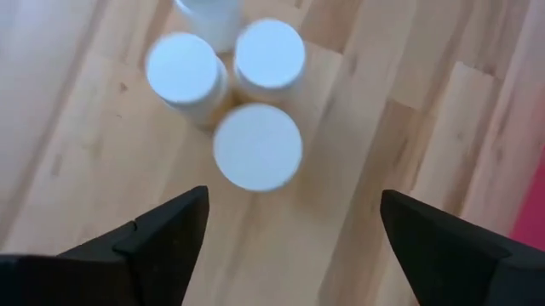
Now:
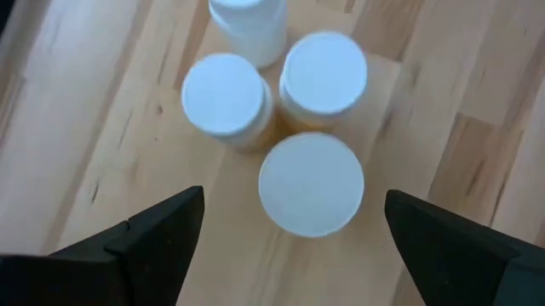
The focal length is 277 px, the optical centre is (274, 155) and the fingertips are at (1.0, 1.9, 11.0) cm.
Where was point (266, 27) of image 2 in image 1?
[222, 13]
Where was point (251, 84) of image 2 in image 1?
[208, 61]
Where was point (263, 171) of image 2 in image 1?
[218, 138]
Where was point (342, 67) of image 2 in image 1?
[285, 49]
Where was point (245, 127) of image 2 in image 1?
[203, 98]
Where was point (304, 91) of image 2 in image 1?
[255, 69]
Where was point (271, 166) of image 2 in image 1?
[225, 133]
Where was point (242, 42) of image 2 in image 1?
[201, 24]
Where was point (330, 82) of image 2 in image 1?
[275, 62]
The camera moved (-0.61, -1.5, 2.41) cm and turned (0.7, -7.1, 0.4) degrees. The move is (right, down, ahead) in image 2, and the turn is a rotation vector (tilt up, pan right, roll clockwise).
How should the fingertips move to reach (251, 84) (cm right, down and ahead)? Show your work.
Same point in image 1: (208, 61)
Lens distortion: small
Without the rotation = (208, 61) rotated by (-0.7, 7.1, -0.4) degrees = (243, 67)
Parallax in y = 67 - 84 = -17 px
Pixels from centre = 67 - 155 = -88 px
Depth = (focal length × move down - pixels from centre × move ahead) / parallax = (277 × (-1.5) - (-88) × 2.41) / (-17) = (-415.5 - (-212.08)) / (-17) = -203.42 / (-17) = 12.0 cm
Right of the camera = (x - centre x) × depth / focal length = (251 - 274) × 12.0 / 277 = -1.0 cm
Down from the camera = (y - centre y) × depth / focal length = (84 - 155) × 12.0 / 277 = -3.1 cm
Offset = (right, down, depth) - fingertips = (-1.0, -3.1, 12.0) - (1.0, 1.9, 11.0) = (-2.0, -5.0, 1.0) cm
Would closing now pinch that exact spot? no
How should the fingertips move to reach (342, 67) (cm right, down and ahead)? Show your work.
Same point in image 1: (285, 49)
Lens distortion: small
Without the rotation = (285, 49) rotated by (-0.7, 7.1, -0.4) degrees = (319, 51)
Parallax in x = 319 - 342 = -23 px
Pixels from centre = 319 - 274 = 45 px
Depth = (focal length × move right - pixels from centre × move ahead) / parallax = (277 × (-0.61) - 45 × 2.41) / (-23) = (-168.97 - 108.45) / (-23) = -277.42 / (-23) = 12.1 cm
Right of the camera = (x - centre x) × depth / focal length = (342 - 274) × 12.1 / 277 = 3.0 cm
Down from the camera = (y - centre y) × depth / focal length = (67 - 155) × 12.1 / 277 = -3.8 cm
Offset = (right, down, depth) - fingertips = (3.0, -3.8, 12.1) - (1.0, 1.9, 11.0) = (2.0, -5.7, 1.1) cm
Would closing now pinch that exact spot? no
